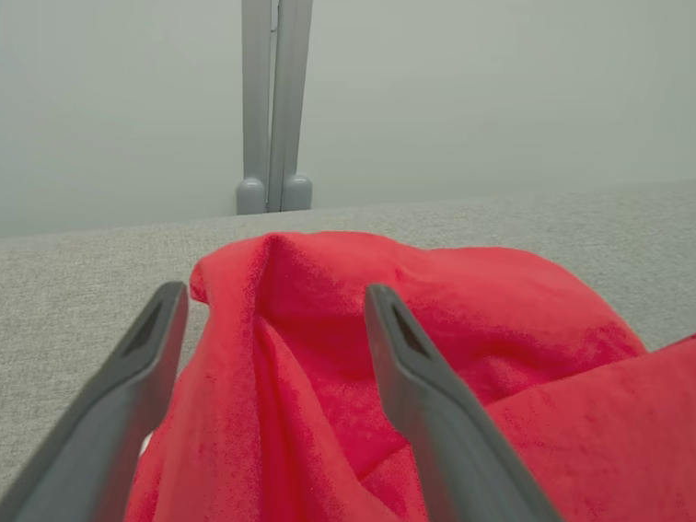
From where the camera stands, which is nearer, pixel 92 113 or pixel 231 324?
pixel 231 324

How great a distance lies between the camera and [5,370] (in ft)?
0.575

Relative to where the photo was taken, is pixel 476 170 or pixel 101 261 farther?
pixel 476 170

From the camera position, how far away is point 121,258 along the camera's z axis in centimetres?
25.3

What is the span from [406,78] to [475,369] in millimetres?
489

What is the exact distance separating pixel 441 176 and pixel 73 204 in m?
0.520

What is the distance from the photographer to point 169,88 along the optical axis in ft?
1.613

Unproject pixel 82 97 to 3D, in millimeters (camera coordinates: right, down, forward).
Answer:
(-295, -186, 461)

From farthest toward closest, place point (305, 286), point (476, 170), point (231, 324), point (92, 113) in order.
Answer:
point (476, 170) → point (92, 113) → point (305, 286) → point (231, 324)

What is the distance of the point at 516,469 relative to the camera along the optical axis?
0.066 meters

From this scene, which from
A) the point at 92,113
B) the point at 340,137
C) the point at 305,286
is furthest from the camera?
the point at 340,137

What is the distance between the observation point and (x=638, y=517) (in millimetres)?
165

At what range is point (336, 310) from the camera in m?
0.154

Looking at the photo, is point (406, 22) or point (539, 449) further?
point (406, 22)

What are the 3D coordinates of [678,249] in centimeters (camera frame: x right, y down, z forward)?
(23.1, -0.8, 35.7)

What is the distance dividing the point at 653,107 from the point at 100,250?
0.815m

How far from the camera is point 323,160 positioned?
62.4cm

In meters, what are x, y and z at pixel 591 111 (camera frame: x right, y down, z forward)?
(0.347, -0.215, 0.720)

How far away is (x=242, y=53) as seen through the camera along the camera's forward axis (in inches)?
19.72

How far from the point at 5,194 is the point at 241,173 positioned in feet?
0.987

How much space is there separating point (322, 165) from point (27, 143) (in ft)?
1.226

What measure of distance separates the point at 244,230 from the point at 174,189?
1.061 feet

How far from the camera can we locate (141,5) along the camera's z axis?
43.3 centimetres
